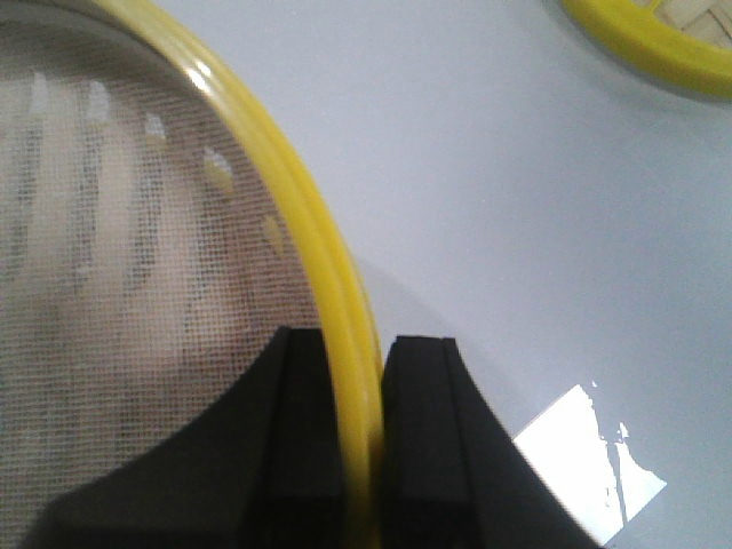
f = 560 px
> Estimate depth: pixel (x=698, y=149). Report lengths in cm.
28.4 cm
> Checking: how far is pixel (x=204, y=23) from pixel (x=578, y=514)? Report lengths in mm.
289 mm
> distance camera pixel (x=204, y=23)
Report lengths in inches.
11.4 in
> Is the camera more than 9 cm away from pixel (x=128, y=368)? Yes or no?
yes
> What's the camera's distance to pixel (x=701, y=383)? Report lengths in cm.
25.1 cm
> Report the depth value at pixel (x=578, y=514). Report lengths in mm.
234 mm
